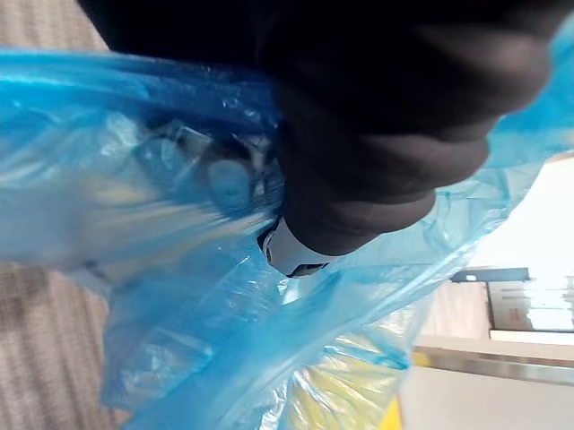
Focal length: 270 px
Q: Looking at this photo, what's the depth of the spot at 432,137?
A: 0.063 m
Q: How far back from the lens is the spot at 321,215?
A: 0.091 m
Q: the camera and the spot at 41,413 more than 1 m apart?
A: no
